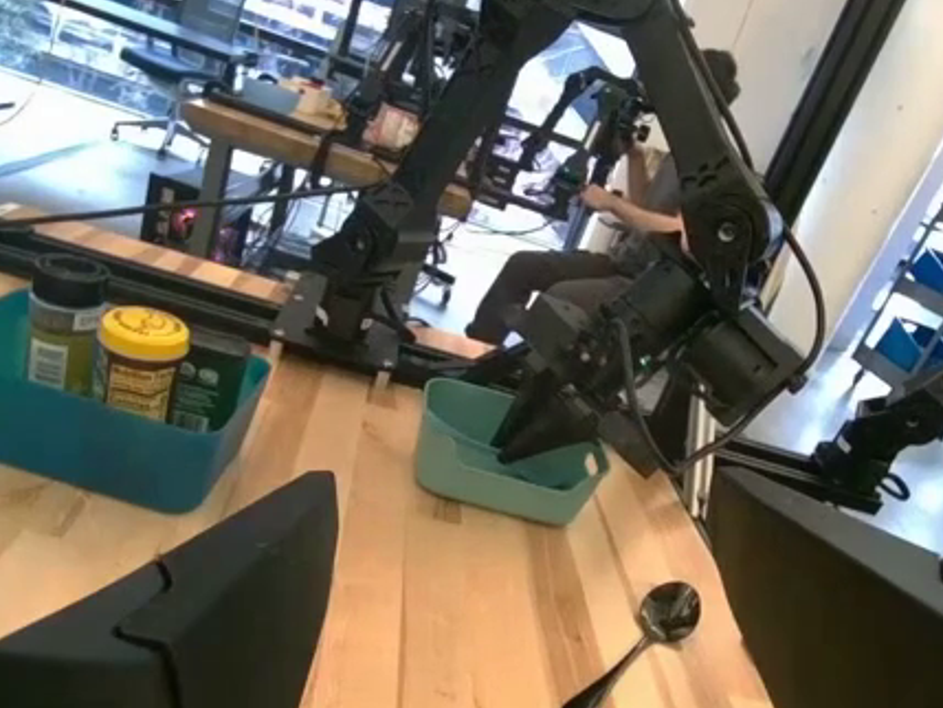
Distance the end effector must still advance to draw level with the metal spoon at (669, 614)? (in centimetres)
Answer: The metal spoon at (669, 614) is 31.8 cm ahead.
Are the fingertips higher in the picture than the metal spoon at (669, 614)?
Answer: Yes.
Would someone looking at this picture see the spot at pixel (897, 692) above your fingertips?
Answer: No.
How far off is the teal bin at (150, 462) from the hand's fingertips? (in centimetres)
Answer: Looks like 37.6 cm.
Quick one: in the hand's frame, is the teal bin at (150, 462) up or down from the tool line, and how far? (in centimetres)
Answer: Go 13.7 cm down.
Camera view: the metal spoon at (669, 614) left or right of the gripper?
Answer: For the metal spoon at (669, 614), it's right.
